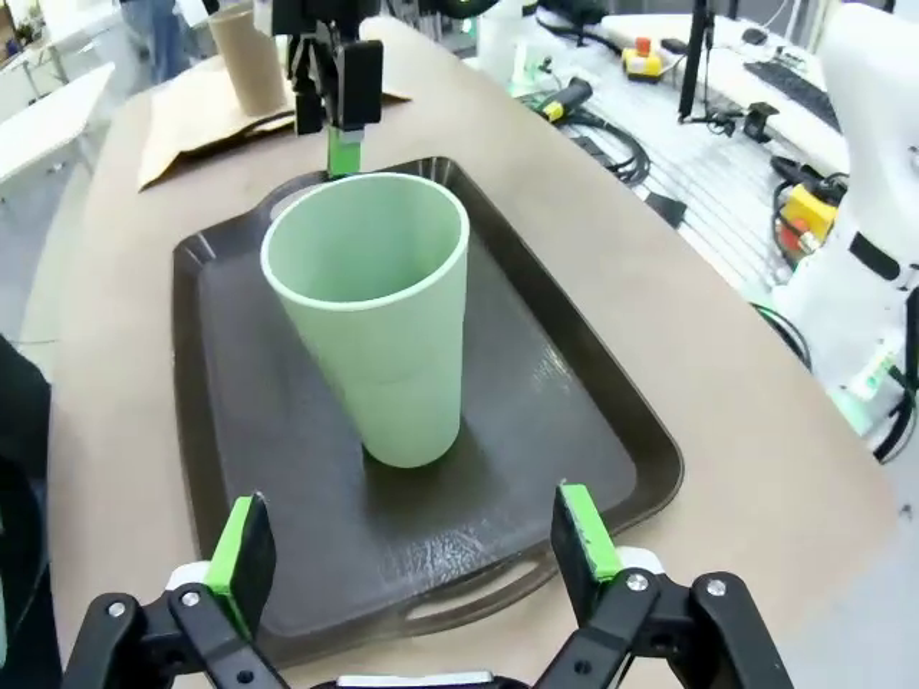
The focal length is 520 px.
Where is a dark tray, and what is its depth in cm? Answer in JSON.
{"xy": [378, 541], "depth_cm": 29.3}
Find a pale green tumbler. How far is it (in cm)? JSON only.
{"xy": [365, 254], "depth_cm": 26.3}
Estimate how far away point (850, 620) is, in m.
0.23
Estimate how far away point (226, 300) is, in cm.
42.3
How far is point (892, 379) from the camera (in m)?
0.44
